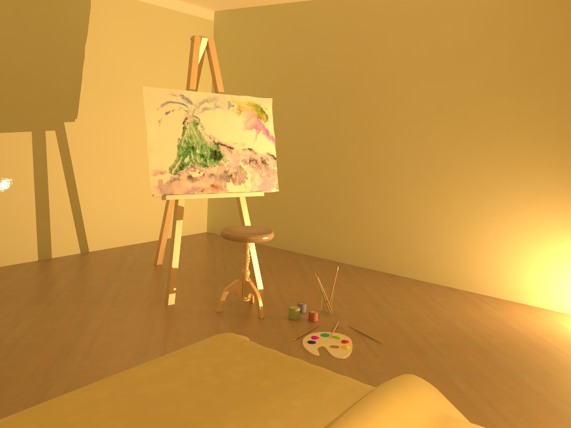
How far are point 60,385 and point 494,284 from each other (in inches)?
127

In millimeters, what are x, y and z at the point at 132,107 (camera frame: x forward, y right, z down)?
(5063, -1440, -1006)

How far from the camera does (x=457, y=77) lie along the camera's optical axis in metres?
4.26

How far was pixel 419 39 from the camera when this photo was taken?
14.5ft

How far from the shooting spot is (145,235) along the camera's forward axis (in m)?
5.40

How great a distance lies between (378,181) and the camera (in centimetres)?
476

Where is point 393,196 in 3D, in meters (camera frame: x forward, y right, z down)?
(4.68, 0.94, -0.15)

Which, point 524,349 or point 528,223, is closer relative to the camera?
point 524,349

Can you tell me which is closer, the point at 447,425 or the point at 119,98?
the point at 447,425

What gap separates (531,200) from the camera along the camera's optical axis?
4.02 m

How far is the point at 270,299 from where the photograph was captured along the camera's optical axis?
12.7ft

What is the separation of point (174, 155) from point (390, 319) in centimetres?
183

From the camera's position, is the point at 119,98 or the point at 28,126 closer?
the point at 28,126

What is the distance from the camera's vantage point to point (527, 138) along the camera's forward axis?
3998 mm

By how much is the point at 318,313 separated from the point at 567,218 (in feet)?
6.37

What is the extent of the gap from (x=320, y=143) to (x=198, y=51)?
5.49 ft

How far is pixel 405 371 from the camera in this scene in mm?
2826

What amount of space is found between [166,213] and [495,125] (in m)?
2.67

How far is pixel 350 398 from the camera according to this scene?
64.7 inches

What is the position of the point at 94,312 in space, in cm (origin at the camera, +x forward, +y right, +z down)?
(341, -122, 62)

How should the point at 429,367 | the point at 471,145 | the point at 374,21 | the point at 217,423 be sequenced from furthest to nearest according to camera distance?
the point at 374,21 > the point at 471,145 > the point at 429,367 > the point at 217,423

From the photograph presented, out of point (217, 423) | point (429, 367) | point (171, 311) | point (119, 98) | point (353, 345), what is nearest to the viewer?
point (217, 423)

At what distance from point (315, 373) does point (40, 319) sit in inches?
84.1
